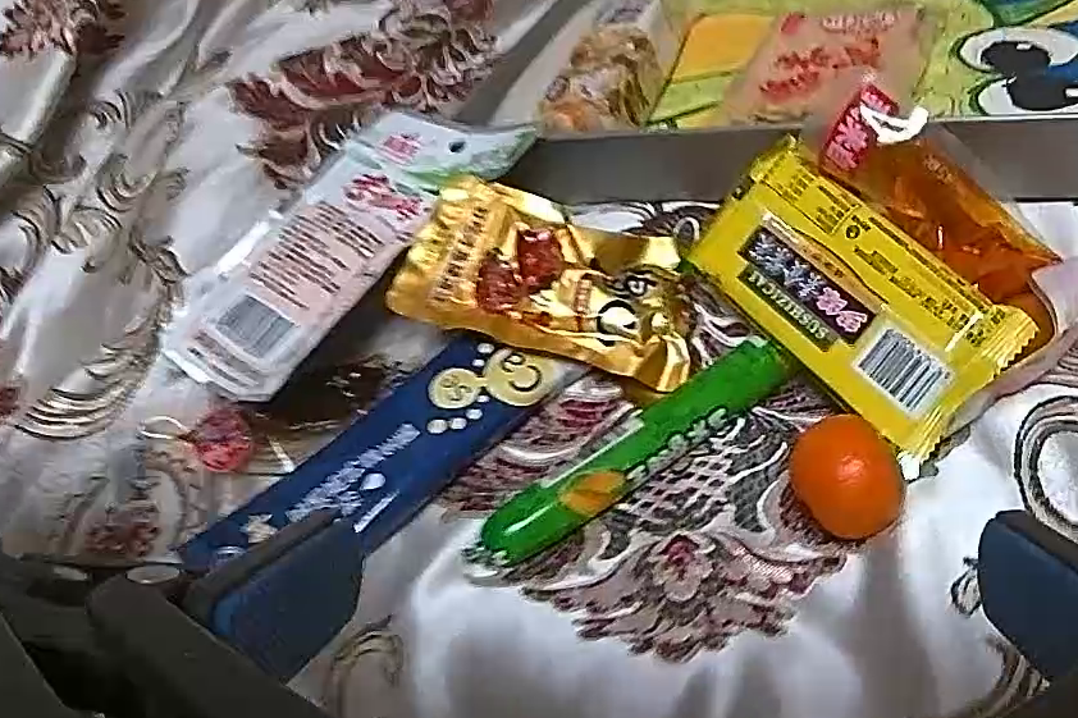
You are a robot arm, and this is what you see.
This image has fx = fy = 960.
**Checking: how far is the yellow packet located at [818, 269] from my camera right now? I need it in m. Leave out the unit.**
0.295

**Checking: how far is the white packet located at [277, 292] from my camera right now? I need it in m. Leave out the unit.**
0.352

**Do you know how wide the yellow packet located at [818, 269] is? I need it in m. Leave out the unit.**
0.050

**What's the distance between the white packet located at [277, 292] and the yellow packet located at [818, 269]? I need it in m. Leave out the unit.**
0.207

